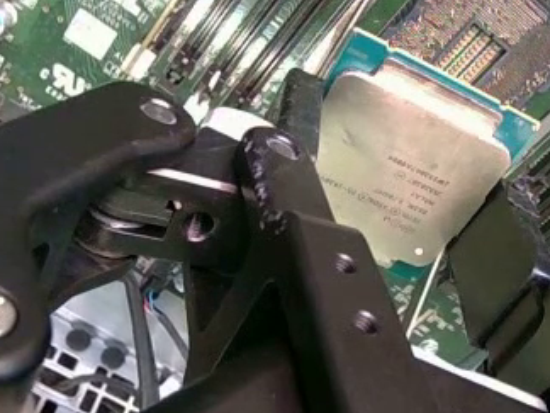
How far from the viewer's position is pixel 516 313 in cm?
11.7

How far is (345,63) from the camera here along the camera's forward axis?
135mm

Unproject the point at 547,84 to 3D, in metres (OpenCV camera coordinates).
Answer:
(0.084, -0.038, 0.200)

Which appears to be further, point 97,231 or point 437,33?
point 437,33

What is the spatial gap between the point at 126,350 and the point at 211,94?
0.459 ft

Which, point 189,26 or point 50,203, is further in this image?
point 189,26

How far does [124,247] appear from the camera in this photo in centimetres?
10.8

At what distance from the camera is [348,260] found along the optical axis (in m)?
0.087

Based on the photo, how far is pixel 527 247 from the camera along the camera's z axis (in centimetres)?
12.2

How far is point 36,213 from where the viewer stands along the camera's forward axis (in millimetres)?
80

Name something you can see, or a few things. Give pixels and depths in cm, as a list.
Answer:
- cpu (425,175): 14.2 cm

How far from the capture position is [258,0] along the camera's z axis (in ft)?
0.650

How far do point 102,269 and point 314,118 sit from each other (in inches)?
1.91

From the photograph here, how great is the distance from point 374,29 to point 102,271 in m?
0.124

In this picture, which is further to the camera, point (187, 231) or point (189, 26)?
point (189, 26)

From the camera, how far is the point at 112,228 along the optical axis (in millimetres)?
106

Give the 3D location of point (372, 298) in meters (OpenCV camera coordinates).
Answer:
(0.012, 0.011, 0.082)

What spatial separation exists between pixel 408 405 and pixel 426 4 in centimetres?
15.0
